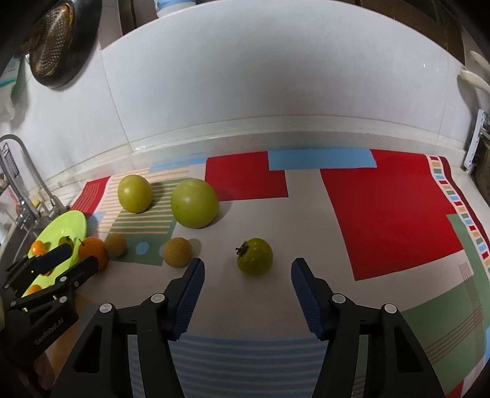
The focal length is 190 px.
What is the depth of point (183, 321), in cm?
7.1
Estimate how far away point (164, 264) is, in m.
0.162
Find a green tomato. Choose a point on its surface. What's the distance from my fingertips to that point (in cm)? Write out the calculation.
Where the fingertips would meet: pixel (249, 262), depth ≈ 12.9 cm
Green tomato: pixel (254, 260), depth ≈ 13.2 cm
Forward = object depth - fingertip depth = 13.2 - 12.9 = 0.3 cm
Right of the fingertips ≈ 0.4 cm
Down from the fingertips ≈ -0.1 cm
Straight-line distance = √(forward² + right² + down²) = √(0.3² + 0.4² + (-0.1)²) = 0.5 cm
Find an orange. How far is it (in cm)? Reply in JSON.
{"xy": [91, 246], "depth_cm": 14.6}
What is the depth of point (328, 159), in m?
0.234
